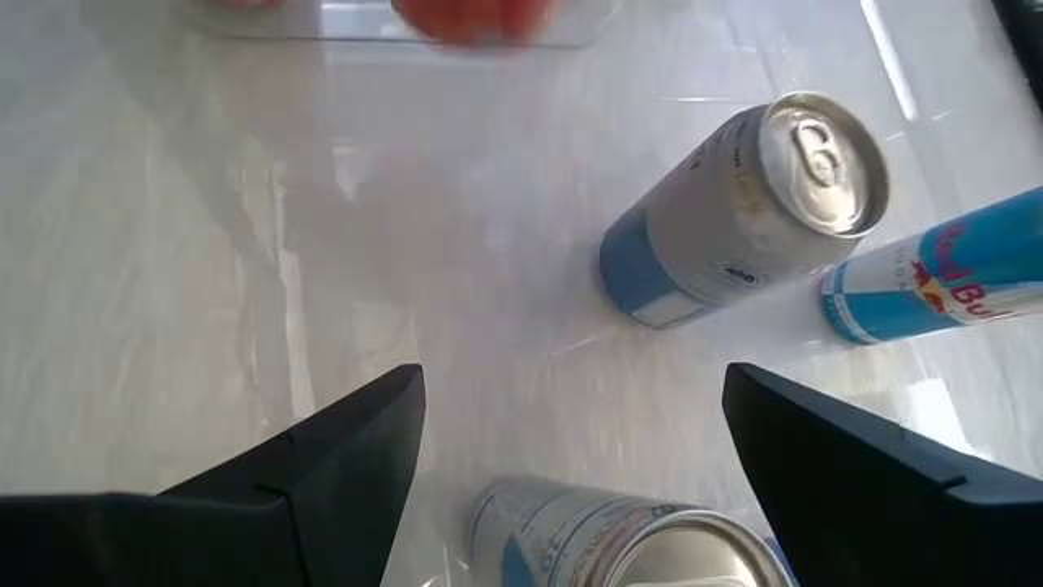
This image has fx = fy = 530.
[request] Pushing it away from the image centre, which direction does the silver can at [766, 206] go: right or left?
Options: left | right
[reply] right
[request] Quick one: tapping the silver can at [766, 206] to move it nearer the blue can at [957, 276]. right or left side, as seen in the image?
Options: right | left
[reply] left
